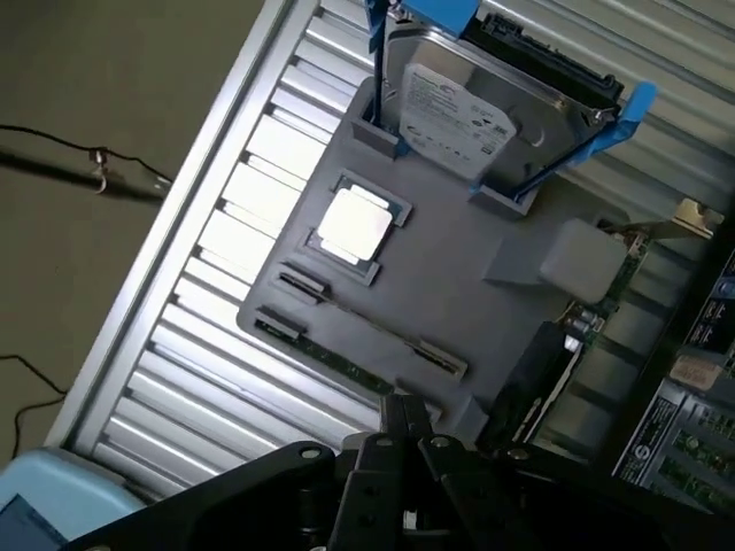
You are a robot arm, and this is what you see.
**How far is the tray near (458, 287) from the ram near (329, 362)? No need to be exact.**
About 11 centimetres

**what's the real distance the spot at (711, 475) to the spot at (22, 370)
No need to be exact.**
About 149 centimetres

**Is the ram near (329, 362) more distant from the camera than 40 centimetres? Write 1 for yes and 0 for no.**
0

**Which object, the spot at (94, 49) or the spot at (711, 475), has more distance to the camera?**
The spot at (94, 49)

